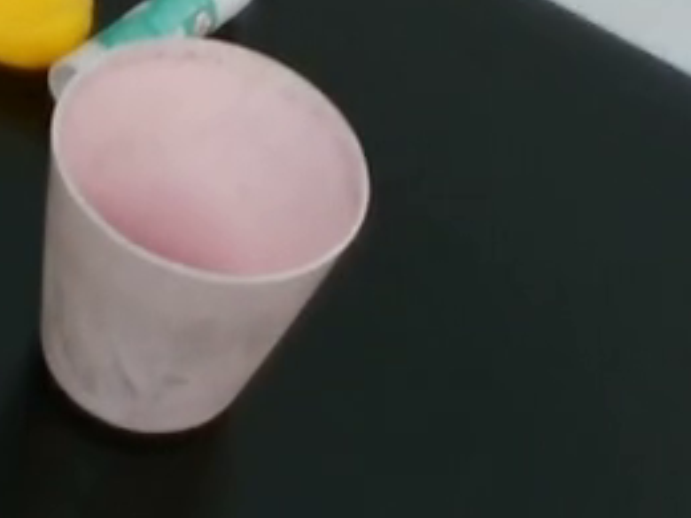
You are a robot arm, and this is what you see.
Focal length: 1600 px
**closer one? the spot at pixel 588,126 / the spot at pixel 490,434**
That would be the spot at pixel 490,434.

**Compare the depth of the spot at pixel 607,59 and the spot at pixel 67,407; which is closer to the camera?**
The spot at pixel 67,407 is in front.

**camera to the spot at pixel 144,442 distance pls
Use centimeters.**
Close to 46.1 cm.

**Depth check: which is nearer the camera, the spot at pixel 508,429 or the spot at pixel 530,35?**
It looks like the spot at pixel 508,429 is nearer.

